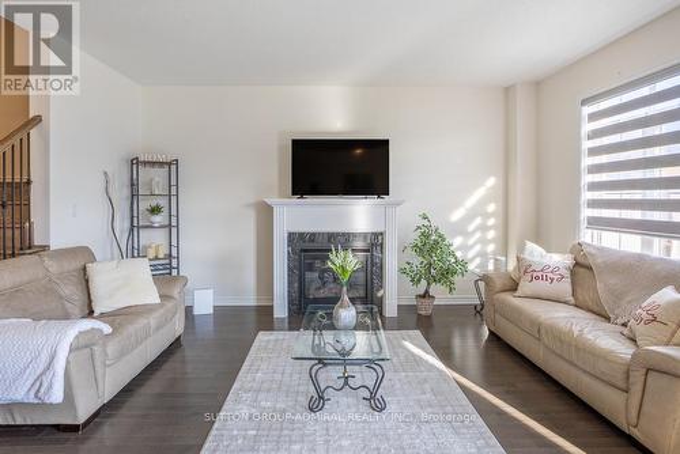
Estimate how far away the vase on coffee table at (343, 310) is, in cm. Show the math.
Endpoints: (343, 284), (343, 330)
Physical size ≈ 34.2 cm
Size in the image = 330 - 284 = 46 px
Focal length ≈ 400 px
Distance = focal length × physical size / size in the image = 400 × 34.2 / 46 = 297.4 cm
